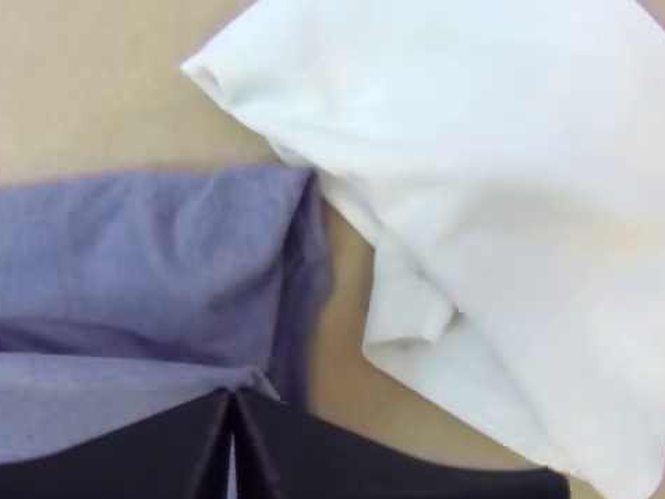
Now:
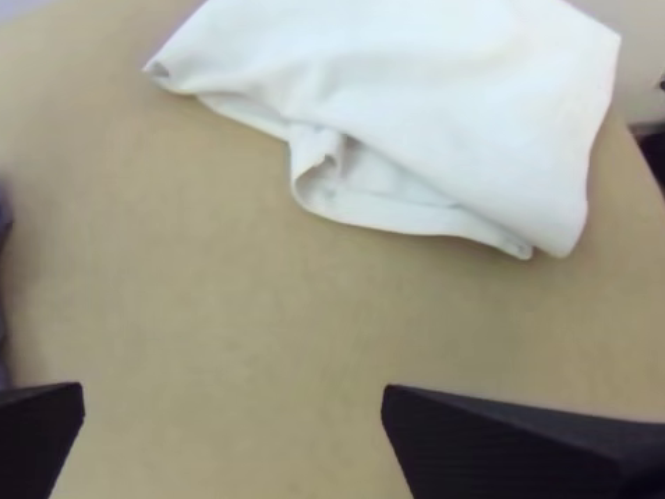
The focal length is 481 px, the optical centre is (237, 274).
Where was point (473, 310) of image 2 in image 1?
out of view
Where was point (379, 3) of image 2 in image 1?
[559, 82]
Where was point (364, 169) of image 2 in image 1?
[459, 342]
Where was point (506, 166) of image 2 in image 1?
[612, 400]
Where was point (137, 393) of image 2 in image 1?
out of view
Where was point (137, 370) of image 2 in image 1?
hidden
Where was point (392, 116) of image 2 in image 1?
[523, 300]
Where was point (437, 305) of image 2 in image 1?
hidden
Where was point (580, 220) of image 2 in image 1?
[645, 485]
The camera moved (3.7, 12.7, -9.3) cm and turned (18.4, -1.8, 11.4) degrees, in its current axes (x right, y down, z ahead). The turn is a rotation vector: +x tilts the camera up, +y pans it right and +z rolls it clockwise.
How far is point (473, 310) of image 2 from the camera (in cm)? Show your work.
In image 1: out of view, so can't triangulate
Depth by eye ≈ 25.1 cm
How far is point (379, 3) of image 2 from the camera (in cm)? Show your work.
In image 1: (559, 82)
Lens distortion: too large to triangulate
Depth by eye ≈ 27.6 cm
